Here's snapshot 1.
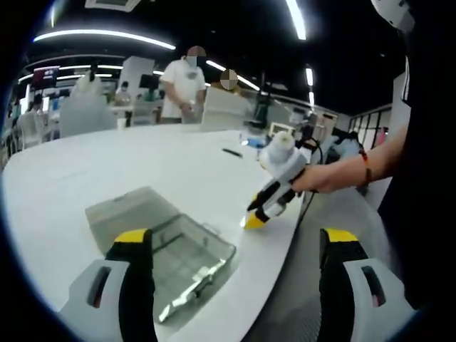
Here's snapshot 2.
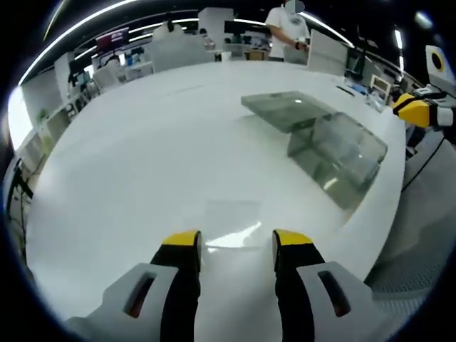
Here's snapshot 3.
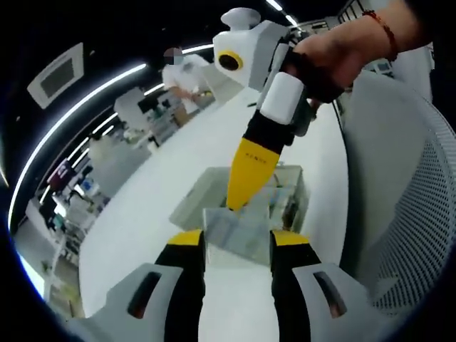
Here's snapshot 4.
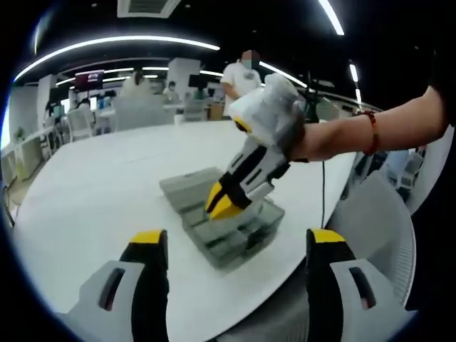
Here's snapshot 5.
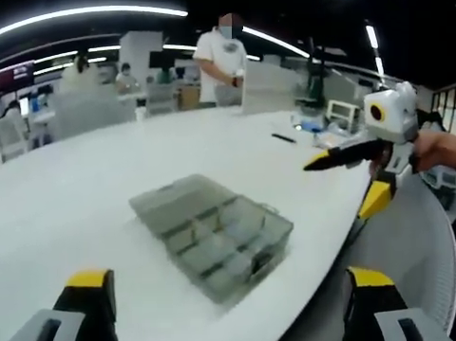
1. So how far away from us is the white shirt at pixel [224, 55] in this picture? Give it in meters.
Close to 1.48 m.
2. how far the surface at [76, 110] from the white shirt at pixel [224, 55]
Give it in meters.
Just about 1.18 m.
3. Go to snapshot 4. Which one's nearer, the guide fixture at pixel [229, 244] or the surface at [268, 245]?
Pretty sure it's the guide fixture at pixel [229, 244].
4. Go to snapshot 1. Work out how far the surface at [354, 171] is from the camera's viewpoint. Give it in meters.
Around 0.21 m.
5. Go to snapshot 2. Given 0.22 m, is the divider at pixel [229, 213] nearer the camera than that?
Yes
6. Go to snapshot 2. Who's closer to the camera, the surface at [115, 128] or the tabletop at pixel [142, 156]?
I'd say the tabletop at pixel [142, 156].
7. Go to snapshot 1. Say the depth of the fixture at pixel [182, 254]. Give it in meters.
0.21 m or so.
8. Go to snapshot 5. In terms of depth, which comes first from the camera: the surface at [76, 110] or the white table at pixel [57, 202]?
The white table at pixel [57, 202] is the nearer one.
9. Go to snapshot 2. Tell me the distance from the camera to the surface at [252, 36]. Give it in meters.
I'd say 3.41 m.
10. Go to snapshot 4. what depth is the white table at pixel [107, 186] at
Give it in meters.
Roughly 0.32 m.
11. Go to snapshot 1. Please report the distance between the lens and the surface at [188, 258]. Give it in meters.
0.21 m from the camera.
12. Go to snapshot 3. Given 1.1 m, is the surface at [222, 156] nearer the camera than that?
Yes
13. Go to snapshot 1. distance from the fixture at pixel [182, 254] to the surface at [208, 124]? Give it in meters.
Close to 1.10 m.
